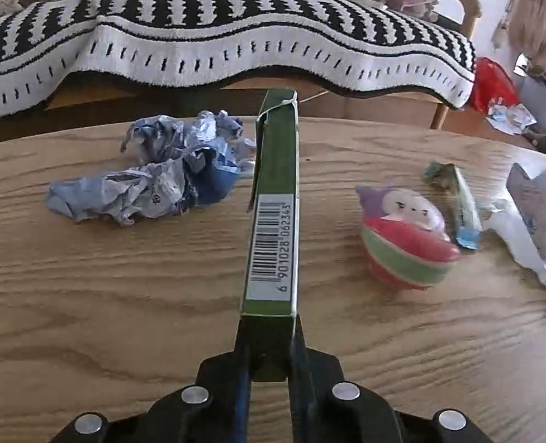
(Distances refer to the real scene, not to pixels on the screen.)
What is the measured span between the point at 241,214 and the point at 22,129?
0.698 meters

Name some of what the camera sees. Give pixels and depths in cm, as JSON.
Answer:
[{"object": "folded green-blue snack wrapper", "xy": [459, 202], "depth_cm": 24.2}, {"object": "flat green-and-white cigarette pack", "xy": [273, 227], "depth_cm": 10.9}, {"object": "black-and-white striped knit blanket", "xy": [180, 26], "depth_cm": 60.6}]

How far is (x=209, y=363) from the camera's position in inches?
3.60

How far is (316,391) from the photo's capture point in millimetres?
78

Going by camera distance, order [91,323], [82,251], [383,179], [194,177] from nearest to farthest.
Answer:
[91,323] < [82,251] < [194,177] < [383,179]

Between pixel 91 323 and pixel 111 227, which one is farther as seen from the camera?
pixel 111 227

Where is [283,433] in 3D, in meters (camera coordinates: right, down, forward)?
(0.005, 0.092, 0.129)

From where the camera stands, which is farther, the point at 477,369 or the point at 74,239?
the point at 74,239

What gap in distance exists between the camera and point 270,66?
0.727 meters

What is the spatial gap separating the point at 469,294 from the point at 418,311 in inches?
1.91

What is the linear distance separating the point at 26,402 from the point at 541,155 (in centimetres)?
65.9

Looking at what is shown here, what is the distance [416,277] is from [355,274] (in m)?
0.040

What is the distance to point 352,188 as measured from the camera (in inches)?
10.09

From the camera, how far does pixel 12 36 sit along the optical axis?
0.490 metres

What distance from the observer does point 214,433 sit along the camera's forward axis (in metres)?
0.066

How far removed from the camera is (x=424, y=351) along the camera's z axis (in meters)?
0.167

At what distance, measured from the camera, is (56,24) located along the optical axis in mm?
521

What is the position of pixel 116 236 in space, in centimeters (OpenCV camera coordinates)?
(-9.3, 0.8, 19.1)
